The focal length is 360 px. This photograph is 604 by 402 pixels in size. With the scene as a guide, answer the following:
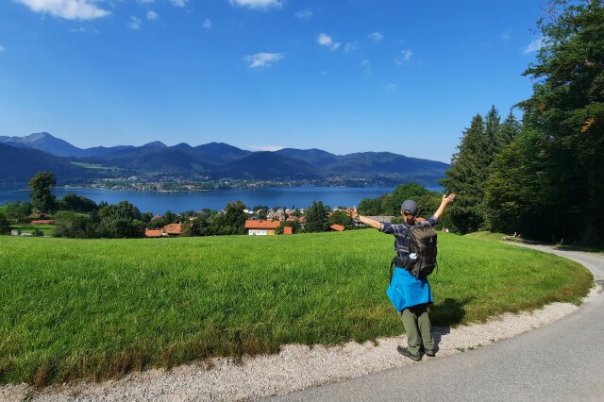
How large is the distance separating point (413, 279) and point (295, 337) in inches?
76.0

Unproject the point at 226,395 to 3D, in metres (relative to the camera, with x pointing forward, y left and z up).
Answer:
(3.96, 0.83, -2.15)

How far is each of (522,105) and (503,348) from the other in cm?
2402

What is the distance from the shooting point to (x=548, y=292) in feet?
30.0

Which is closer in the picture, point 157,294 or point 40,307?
point 40,307

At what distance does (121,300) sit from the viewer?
6109 millimetres

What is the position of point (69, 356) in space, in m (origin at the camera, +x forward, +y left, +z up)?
(4.26, 2.76, -1.85)

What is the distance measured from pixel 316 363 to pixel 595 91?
85.2ft

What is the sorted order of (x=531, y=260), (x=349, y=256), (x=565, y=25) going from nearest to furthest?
1. (x=349, y=256)
2. (x=531, y=260)
3. (x=565, y=25)

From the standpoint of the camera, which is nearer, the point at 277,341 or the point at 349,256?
the point at 277,341

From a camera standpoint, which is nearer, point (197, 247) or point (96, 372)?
point (96, 372)

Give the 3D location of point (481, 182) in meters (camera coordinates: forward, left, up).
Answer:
(48.38, -24.28, 2.48)

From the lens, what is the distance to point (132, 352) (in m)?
4.48

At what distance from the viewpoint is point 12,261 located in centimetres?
831

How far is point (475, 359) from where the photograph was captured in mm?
5145

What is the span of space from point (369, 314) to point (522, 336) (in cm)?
263

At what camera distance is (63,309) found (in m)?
5.51

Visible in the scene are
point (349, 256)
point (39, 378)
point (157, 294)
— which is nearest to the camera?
point (39, 378)

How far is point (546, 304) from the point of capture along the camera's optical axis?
8.28 meters

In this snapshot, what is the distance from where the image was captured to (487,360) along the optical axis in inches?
200

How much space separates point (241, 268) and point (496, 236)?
126 ft

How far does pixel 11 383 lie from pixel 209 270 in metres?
5.07

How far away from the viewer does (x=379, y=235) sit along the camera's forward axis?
2895 cm
